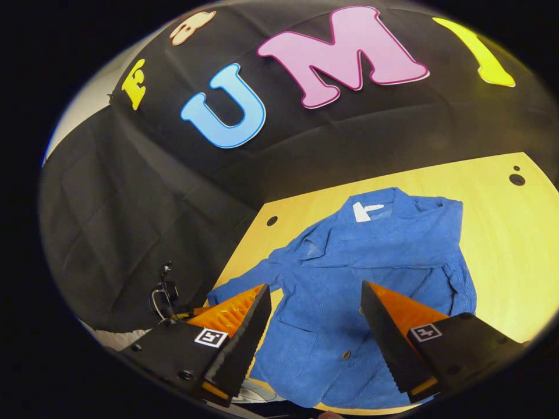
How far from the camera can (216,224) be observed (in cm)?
100.2

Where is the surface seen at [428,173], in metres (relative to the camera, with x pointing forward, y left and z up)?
(0.417, -0.440, 0.129)

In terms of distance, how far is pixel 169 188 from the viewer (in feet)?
2.827

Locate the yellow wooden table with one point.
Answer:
[520, 233]

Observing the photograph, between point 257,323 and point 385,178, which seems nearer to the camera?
point 257,323

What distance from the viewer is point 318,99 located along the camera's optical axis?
40.7 cm

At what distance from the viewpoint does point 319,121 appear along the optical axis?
46.6cm

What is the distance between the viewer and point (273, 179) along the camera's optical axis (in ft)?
2.417

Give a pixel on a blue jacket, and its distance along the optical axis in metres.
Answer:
[368,256], 0.357 metres

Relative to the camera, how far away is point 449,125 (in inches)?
11.30

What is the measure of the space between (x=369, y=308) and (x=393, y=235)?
0.312 metres

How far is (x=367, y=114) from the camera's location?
390 mm

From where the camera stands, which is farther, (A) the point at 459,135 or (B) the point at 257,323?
(A) the point at 459,135

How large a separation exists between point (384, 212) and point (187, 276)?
46.96 inches

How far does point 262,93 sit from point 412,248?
58.8 centimetres

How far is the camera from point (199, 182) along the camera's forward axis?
2.855 feet

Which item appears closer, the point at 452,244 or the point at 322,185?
the point at 452,244

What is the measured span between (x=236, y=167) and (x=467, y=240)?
2.597 ft

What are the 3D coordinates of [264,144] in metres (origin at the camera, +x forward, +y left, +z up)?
(0.598, 0.057, 0.251)

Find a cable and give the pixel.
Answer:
(163,294)
